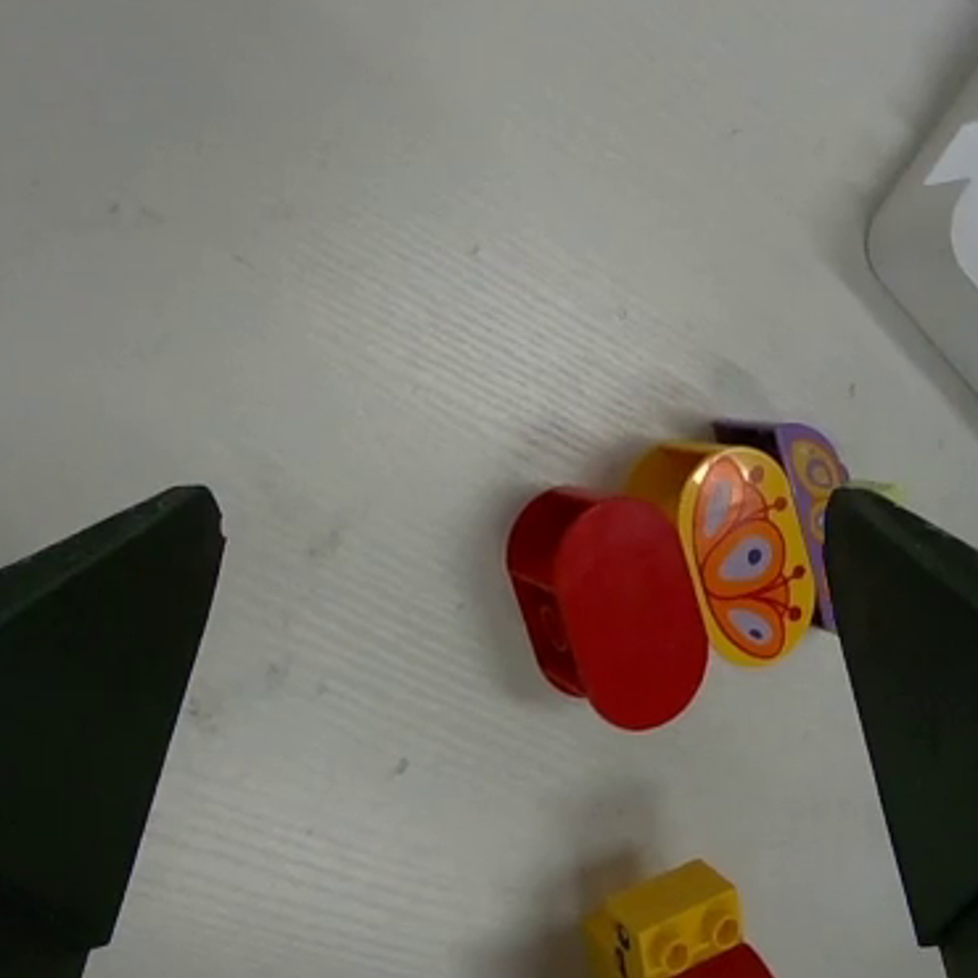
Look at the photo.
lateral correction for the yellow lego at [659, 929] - Right.
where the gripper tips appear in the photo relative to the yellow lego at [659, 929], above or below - Above.
